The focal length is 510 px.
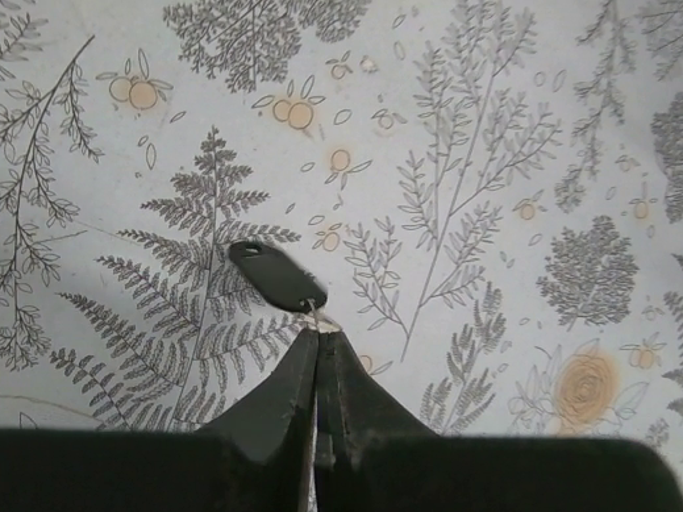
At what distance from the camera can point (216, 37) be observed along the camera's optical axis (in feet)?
0.64

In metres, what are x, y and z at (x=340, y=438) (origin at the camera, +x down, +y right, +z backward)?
(0.026, 0.000, -0.071)

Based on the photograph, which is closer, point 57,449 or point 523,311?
point 57,449

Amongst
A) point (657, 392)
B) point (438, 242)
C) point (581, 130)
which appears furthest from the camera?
point (657, 392)

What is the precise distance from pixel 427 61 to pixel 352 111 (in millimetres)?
42

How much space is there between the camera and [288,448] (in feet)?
0.21

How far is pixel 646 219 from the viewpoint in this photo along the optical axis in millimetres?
272

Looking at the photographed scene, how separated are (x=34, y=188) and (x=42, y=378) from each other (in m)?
0.07

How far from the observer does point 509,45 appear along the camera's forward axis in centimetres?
23.8

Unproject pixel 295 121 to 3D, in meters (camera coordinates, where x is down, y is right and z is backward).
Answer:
(-0.054, -0.019, -0.207)

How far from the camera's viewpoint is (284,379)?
0.10m

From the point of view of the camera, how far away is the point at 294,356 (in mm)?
117

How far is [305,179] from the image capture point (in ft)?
0.69

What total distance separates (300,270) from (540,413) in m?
0.15

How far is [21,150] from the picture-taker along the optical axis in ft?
0.58

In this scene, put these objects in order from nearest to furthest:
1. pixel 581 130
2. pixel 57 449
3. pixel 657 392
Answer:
1. pixel 57 449
2. pixel 581 130
3. pixel 657 392

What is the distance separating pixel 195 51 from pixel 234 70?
1.6 cm

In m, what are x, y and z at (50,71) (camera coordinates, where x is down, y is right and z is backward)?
(-0.065, -0.102, -0.178)

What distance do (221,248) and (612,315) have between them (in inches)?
8.02

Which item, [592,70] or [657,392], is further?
[657,392]

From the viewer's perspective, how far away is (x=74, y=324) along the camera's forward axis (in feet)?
0.60

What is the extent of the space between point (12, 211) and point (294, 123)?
10.8 centimetres
